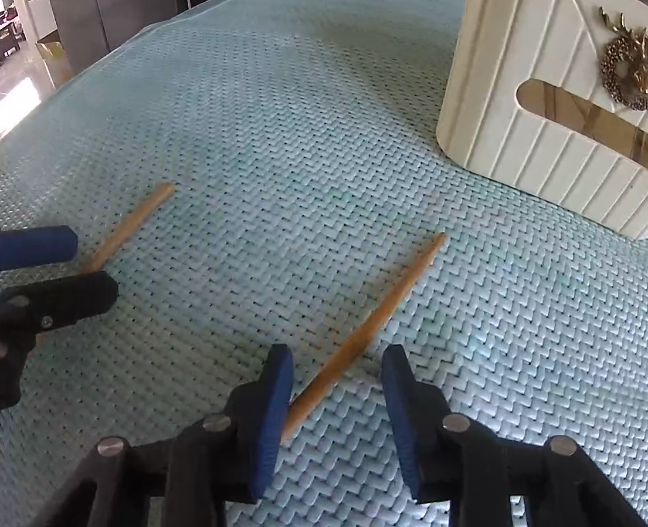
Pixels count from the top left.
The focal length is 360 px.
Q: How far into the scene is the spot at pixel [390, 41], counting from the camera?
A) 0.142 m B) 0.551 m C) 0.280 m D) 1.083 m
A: C)
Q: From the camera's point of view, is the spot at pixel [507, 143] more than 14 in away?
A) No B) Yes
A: A)
